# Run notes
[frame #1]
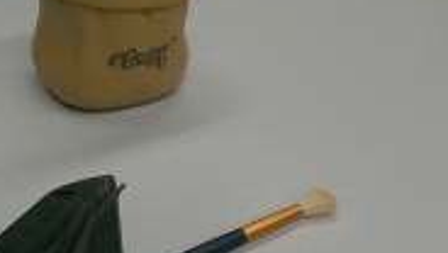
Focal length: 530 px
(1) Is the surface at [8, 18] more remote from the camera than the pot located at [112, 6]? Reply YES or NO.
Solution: YES
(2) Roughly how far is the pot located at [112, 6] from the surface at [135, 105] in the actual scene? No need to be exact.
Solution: 6 centimetres
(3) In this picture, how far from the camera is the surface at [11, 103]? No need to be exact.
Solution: 29 centimetres
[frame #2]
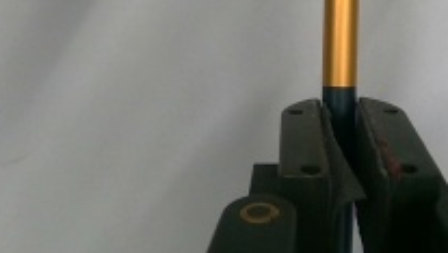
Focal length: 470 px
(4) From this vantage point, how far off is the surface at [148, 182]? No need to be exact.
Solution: 14 centimetres
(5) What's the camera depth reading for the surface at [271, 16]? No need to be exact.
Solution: 13 centimetres
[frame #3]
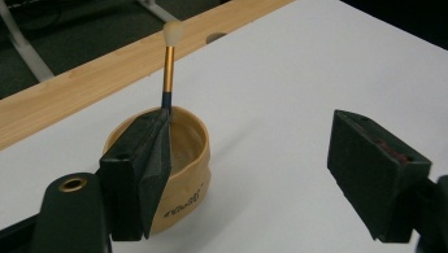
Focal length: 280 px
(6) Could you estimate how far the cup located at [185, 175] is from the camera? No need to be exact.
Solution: 20 centimetres
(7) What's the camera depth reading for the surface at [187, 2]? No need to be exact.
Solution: 182 centimetres
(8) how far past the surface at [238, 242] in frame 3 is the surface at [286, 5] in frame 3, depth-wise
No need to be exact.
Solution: 25 centimetres
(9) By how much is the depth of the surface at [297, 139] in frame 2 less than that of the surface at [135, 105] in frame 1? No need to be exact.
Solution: 22 centimetres
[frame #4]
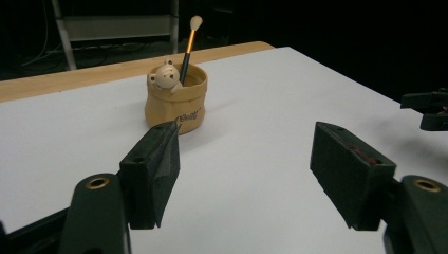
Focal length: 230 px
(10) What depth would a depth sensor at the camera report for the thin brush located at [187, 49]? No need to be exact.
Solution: 32 centimetres
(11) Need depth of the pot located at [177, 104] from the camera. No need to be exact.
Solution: 29 centimetres
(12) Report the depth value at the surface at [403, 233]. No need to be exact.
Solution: 6 centimetres
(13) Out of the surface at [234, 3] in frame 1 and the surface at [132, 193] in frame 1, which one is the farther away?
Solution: the surface at [234, 3] in frame 1
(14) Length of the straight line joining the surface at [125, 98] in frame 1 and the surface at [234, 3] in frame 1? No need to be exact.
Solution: 19 centimetres
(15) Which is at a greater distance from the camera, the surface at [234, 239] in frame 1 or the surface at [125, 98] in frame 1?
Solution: the surface at [125, 98] in frame 1
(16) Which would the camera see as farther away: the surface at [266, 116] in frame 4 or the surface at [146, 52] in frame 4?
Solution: the surface at [146, 52] in frame 4
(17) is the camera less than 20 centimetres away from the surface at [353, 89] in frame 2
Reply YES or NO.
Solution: YES
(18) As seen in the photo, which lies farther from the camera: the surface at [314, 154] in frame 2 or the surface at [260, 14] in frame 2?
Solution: the surface at [260, 14] in frame 2
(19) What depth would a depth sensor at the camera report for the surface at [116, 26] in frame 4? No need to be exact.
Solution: 152 centimetres
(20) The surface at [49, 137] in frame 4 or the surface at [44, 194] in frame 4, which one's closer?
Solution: the surface at [44, 194] in frame 4
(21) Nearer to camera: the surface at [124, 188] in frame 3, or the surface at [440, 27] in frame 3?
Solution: the surface at [124, 188] in frame 3
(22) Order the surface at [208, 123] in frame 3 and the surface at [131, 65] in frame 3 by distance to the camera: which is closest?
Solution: the surface at [208, 123] in frame 3
